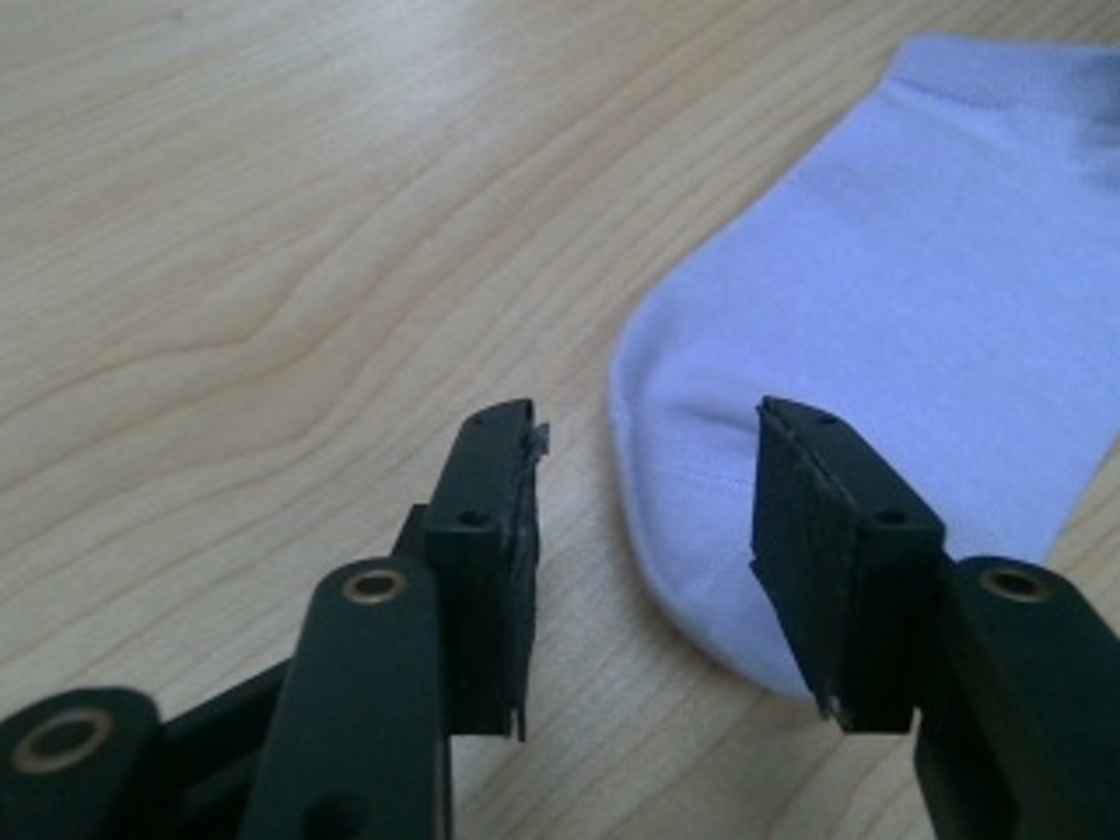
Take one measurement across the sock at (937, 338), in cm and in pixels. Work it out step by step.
Physical span ~ 8.1 cm
Endpoints: (763, 201), (1096, 463)
Span in pixels = sqrt((1096 - 763)**2 + (463 - 201)**2) = 424 px
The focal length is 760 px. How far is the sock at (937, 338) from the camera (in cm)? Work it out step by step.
Distance = focal length * physical span / span in pixels = 760 * 8.1 / 424 = 14.5 cm
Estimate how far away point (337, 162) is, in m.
0.167
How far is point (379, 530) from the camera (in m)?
0.128
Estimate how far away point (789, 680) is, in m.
0.116
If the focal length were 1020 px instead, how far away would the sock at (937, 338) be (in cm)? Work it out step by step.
Distance = focal length * physical span / span in pixels = 1020 * 8.1 / 424 = 19.5 cm
